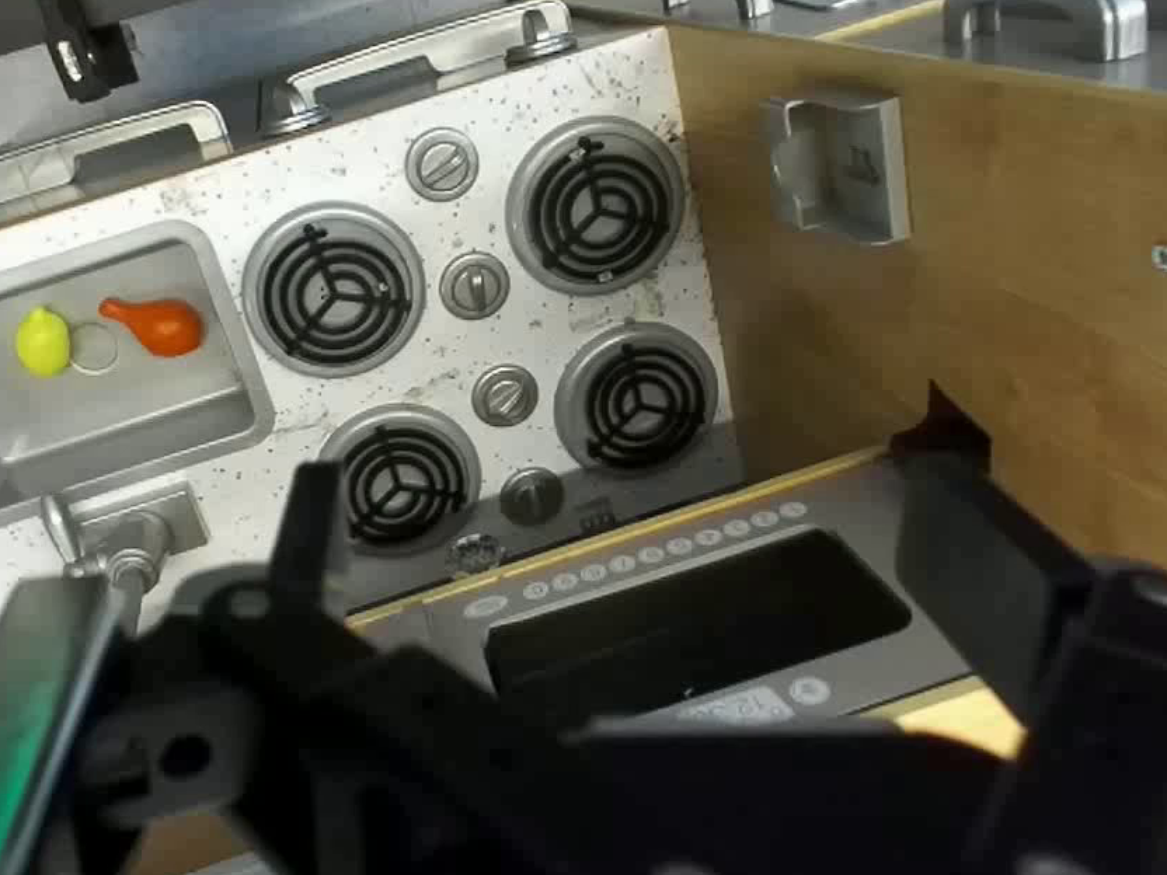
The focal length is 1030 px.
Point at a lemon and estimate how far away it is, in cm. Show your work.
Pixel: (41, 341)
Opposite edges: (40, 307), (44, 376)
Apparent size = sqrt((44 - 40)^2 + (376 - 307)^2) = 69 px
Real size ≈ 5.2 cm
Distance from the camera = focal length * real size / apparent size = 1030 * 5.2 / 69 = 77.6 cm
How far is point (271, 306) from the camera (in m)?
0.747
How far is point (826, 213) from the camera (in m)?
0.548
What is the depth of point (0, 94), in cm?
118.0
